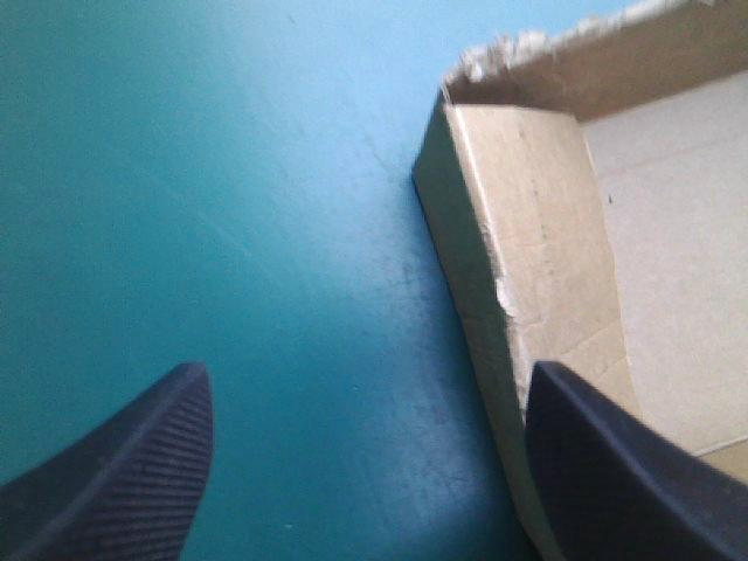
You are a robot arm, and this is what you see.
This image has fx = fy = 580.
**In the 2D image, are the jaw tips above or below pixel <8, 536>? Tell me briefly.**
The jaw tips appear above pixel <8, 536> in the 2D image.

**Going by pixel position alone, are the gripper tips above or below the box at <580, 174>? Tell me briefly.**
The gripper tips appear below the box at <580, 174> in the photo.

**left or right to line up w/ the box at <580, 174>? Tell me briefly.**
Right, judging by the image.

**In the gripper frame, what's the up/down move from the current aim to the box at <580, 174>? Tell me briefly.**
Go 8mm up.

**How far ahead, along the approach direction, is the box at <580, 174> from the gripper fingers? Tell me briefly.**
171mm ahead.

